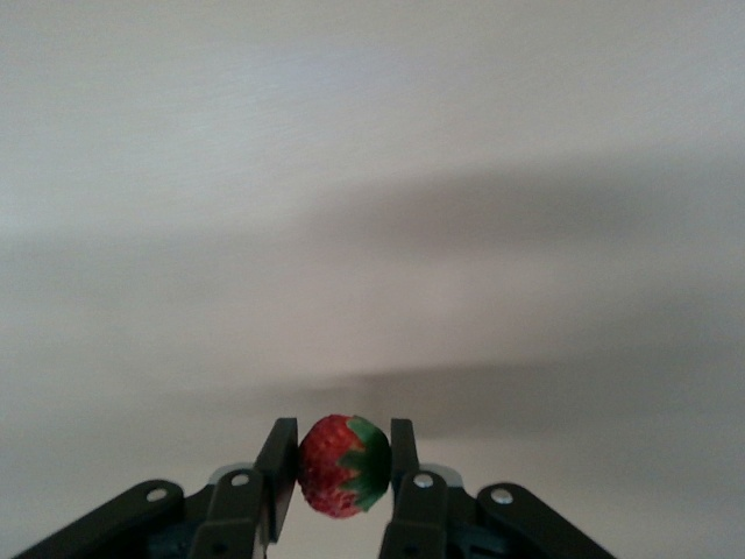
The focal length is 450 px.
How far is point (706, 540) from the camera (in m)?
0.199
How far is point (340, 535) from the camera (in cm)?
21.9
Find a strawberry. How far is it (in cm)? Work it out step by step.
Location: (345, 451)
Edge pixels: (344, 416), (344, 517)
Span in pixels = 517 - 416 = 101 px
Physical span ≈ 3.0 cm
Distance from the camera = focal length × physical span / span in pixels = 450 × 3.0 / 101 = 13.4 cm
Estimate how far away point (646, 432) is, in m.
0.189
